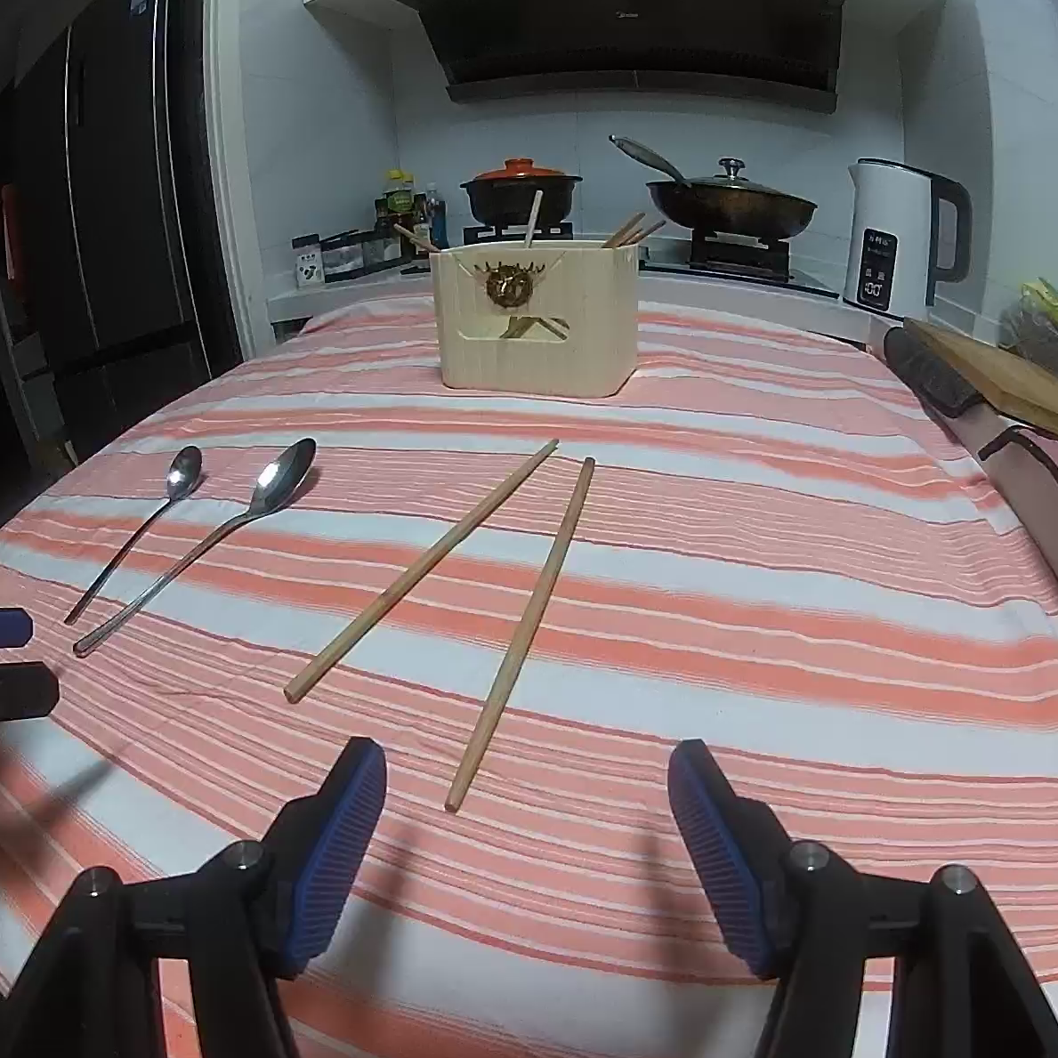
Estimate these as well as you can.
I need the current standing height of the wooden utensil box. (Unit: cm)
Approximately 11.8 cm
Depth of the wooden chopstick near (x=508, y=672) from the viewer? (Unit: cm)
Approximately 20.3 cm
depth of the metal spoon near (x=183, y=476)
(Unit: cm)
Approximately 34.3 cm
